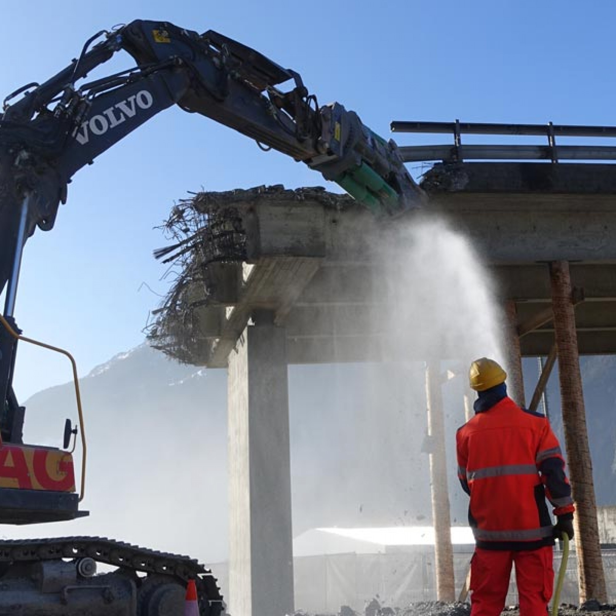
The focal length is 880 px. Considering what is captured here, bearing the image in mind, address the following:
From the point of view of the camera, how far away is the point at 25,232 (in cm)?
645

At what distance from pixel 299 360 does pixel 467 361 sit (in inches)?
142

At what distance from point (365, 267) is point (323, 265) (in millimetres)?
1926

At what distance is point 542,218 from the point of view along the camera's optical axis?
12336mm

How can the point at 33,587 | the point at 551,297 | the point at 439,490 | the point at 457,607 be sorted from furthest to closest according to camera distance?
1. the point at 439,490
2. the point at 551,297
3. the point at 457,607
4. the point at 33,587

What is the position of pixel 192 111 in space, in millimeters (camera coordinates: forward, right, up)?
(8539, -1121, 1903)

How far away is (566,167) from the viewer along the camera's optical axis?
465 inches

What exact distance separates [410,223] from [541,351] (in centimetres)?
774

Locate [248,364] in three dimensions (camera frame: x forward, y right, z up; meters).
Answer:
(12.60, -0.85, -0.81)

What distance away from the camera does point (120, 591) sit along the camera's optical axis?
644 centimetres

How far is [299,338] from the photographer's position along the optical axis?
1675 centimetres

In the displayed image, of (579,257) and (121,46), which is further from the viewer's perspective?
(579,257)

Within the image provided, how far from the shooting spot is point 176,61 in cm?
791

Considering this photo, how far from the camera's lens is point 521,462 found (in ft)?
17.5

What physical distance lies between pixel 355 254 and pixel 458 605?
458 centimetres

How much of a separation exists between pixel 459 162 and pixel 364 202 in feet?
7.55

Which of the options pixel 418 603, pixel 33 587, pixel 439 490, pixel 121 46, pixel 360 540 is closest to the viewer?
pixel 33 587

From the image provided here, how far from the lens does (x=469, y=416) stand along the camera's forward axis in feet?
66.3

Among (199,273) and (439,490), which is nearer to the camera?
(199,273)

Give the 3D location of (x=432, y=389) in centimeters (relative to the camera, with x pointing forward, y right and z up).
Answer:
(1908, 270, -176)

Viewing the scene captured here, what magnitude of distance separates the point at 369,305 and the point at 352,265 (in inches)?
118

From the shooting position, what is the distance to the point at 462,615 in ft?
30.0

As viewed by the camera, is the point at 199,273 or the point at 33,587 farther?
the point at 199,273
